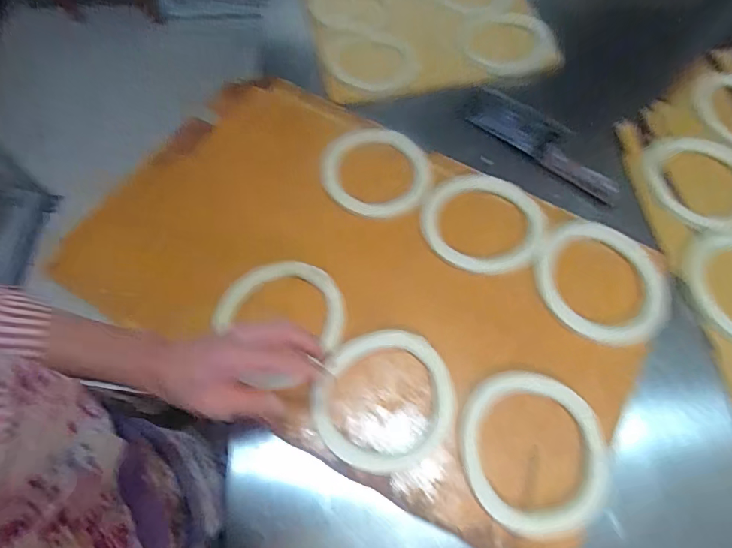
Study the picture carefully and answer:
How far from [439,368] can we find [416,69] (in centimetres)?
54.2

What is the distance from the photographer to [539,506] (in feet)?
1.441

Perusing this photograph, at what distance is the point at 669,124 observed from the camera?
28.41 inches

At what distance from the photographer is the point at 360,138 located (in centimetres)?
65.7

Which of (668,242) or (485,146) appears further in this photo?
(485,146)

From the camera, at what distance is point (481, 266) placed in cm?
56.2

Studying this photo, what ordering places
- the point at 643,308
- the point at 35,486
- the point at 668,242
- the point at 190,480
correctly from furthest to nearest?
the point at 668,242 → the point at 643,308 → the point at 190,480 → the point at 35,486

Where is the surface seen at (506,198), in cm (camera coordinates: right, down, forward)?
(19.6, -10.5, 59.2)

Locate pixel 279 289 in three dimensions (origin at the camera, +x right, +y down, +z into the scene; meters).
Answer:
(-0.112, 0.020, 0.553)

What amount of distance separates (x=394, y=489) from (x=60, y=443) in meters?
0.322

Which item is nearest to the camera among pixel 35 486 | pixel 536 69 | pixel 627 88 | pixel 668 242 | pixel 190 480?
pixel 35 486

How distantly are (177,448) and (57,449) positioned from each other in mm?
204

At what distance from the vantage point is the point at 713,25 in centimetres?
108.0

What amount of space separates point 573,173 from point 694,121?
0.284m

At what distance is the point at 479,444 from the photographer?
46.6 centimetres

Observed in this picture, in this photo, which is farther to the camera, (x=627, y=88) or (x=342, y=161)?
(x=627, y=88)

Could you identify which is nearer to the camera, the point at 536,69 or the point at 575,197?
the point at 575,197

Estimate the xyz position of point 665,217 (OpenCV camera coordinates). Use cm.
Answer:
(42.1, -8.0, 59.6)

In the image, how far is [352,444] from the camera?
0.460m

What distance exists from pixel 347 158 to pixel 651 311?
17.65 inches

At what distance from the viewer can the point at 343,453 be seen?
1.502 ft

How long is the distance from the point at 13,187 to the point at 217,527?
117.4 centimetres

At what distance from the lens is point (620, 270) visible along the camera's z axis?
541mm
